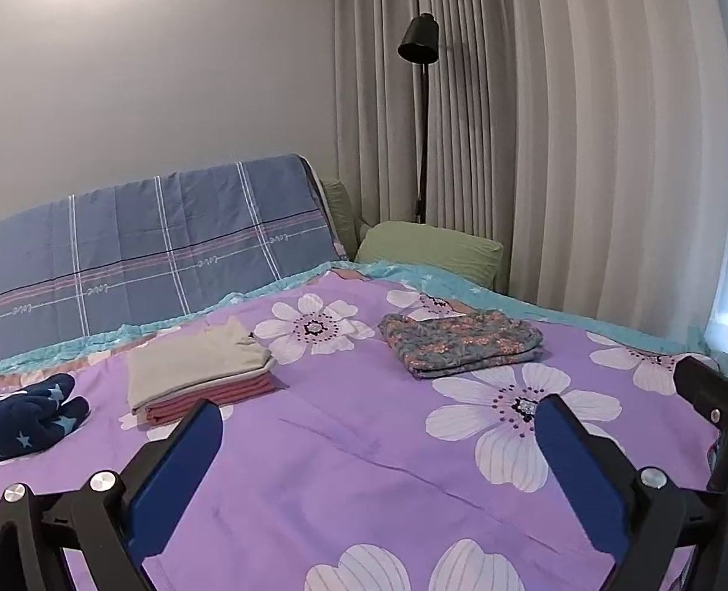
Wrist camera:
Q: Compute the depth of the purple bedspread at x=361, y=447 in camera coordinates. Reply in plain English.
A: From the lens, the purple bedspread at x=361, y=447 is about 37.5cm away.
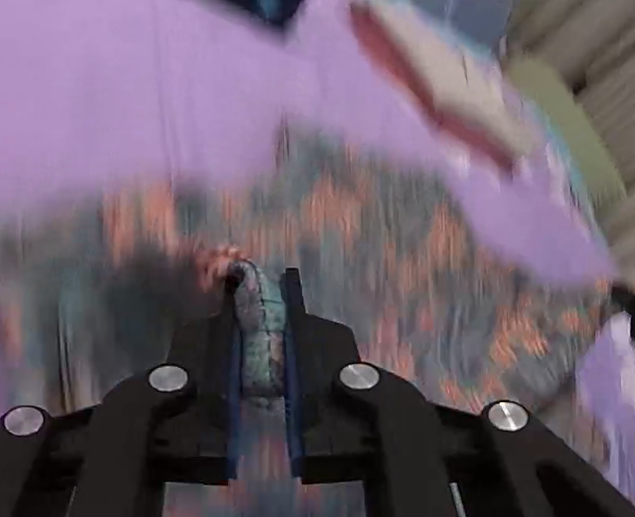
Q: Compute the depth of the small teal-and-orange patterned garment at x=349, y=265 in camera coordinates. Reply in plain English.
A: From the lens, the small teal-and-orange patterned garment at x=349, y=265 is about 27.5cm away.
